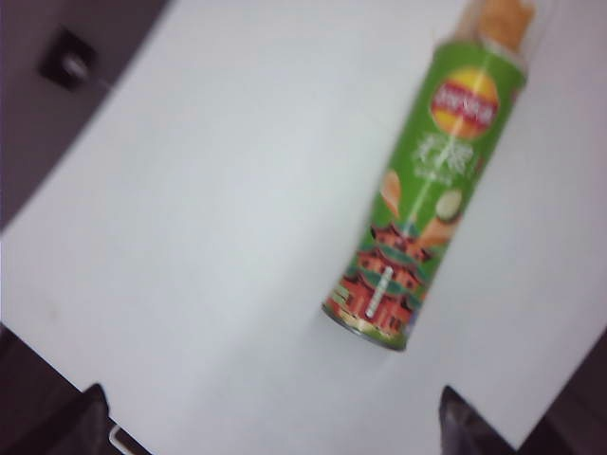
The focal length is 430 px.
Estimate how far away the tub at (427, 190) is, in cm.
29.1
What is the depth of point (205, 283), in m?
0.38
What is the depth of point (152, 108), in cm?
39.3
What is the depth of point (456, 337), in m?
0.34
